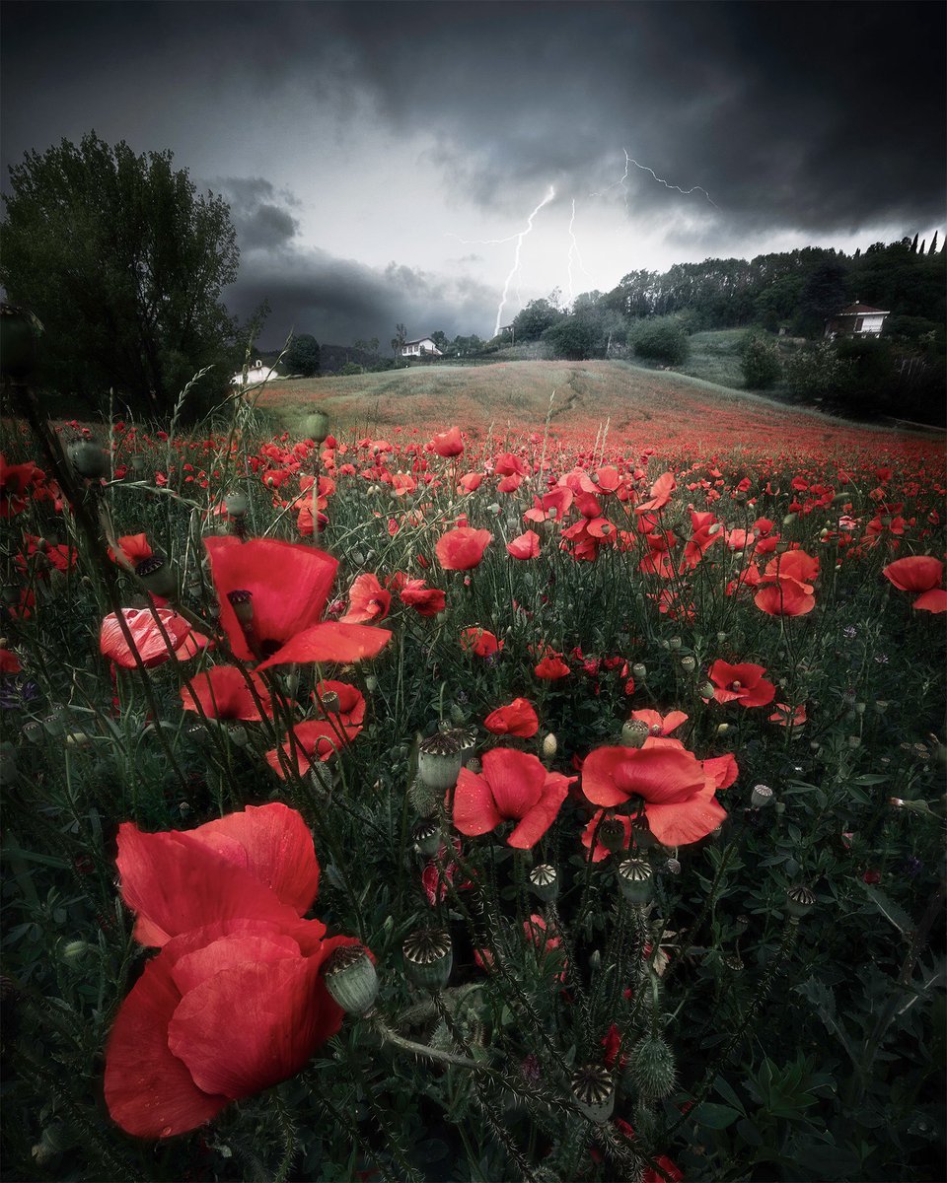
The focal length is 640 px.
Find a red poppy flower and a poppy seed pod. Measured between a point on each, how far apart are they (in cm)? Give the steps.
Red poppy flower: at (217, 969), depth ≈ 14.1 cm
Poppy seed pod: at (350, 978), depth ≈ 16.0 cm
Difference across the image ≈ 2.9 cm
Depth difference = 16.0 − 14.1 = 1.9 cm
Straight-line distance = √(difference across the image² + depth difference²) = √(2.9² + 1.9²) = 3.5 cm
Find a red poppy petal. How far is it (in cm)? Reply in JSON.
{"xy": [153, 1064], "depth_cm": 15.2}
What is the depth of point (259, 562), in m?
0.193
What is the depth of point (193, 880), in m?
0.155
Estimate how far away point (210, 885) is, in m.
0.154
